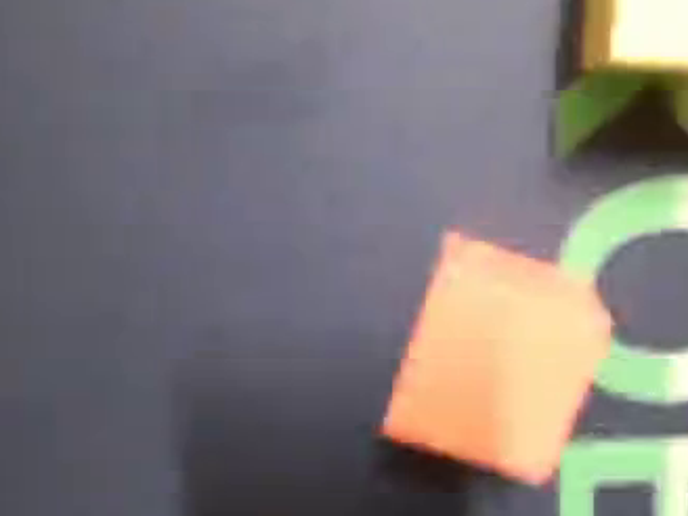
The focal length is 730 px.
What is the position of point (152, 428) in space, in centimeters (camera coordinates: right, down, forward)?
(-3.5, 3.2, 14.2)

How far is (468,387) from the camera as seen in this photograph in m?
0.101

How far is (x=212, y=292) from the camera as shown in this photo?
0.436ft

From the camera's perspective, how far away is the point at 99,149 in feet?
0.436

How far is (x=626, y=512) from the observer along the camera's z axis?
130 mm

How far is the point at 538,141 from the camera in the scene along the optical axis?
0.122 m

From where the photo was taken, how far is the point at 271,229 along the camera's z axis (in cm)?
13.0

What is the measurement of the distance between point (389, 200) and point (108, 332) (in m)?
0.056

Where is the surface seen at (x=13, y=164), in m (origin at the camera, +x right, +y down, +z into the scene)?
(-0.055, -0.016, 0.135)

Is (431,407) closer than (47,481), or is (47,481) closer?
(431,407)

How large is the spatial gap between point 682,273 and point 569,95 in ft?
0.120

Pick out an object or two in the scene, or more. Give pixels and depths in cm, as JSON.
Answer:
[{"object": "orange block", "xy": [496, 355], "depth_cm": 10.0}]

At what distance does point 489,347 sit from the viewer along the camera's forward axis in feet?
0.327

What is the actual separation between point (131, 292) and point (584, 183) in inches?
3.21

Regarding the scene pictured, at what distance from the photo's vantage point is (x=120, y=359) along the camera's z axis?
0.456 ft

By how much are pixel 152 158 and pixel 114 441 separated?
54mm
